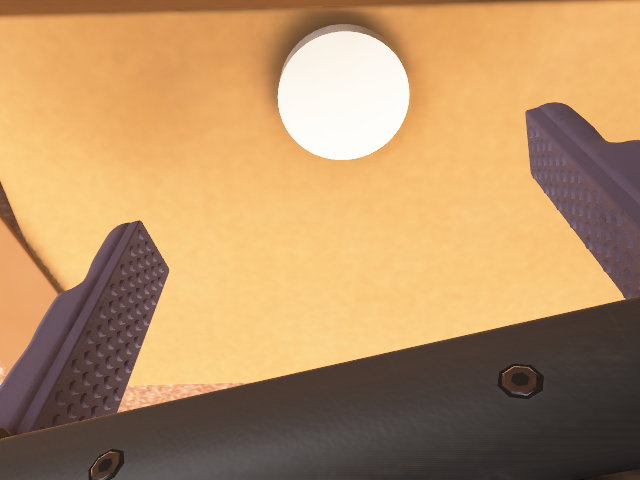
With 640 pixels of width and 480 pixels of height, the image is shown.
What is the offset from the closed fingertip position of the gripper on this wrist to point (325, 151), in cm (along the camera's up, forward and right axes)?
(1.9, 3.5, -0.1)

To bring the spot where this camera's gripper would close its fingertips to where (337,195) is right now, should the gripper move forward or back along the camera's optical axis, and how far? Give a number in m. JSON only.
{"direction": "forward", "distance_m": 0.057}

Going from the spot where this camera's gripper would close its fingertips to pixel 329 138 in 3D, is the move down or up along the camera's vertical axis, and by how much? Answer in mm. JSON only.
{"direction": "up", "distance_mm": 23}

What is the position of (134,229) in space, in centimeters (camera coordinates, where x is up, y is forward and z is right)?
(0.3, 15.1, -5.3)

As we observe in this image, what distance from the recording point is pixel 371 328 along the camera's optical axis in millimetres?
250

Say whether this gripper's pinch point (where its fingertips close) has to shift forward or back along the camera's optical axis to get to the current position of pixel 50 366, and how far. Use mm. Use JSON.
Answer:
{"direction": "back", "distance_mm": 44}

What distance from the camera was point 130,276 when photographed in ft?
0.463

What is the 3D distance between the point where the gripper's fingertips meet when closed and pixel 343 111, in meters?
0.041

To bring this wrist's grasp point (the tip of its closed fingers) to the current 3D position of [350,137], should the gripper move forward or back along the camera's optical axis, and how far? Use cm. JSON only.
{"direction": "forward", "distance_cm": 3.2}

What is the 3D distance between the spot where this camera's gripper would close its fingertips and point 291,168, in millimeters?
54

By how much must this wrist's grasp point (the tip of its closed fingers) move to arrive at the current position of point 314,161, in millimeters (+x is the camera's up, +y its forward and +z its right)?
(17, 48, -5)

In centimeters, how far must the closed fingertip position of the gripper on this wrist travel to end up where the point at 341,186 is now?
5.5

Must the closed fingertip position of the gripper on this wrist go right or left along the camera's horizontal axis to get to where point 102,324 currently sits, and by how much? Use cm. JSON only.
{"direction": "left", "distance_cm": 5.4}

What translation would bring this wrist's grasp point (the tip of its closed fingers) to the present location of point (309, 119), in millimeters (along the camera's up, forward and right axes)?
(29, 28, -7)

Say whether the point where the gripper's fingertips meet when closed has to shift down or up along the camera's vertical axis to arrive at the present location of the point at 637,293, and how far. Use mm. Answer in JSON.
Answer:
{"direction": "down", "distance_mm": 22}

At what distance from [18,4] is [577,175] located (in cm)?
18.9

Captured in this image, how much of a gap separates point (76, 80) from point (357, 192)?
0.356 feet

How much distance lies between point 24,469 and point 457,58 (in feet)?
0.548

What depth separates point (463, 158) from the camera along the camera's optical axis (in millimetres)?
200

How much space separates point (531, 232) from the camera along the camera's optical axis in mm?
220
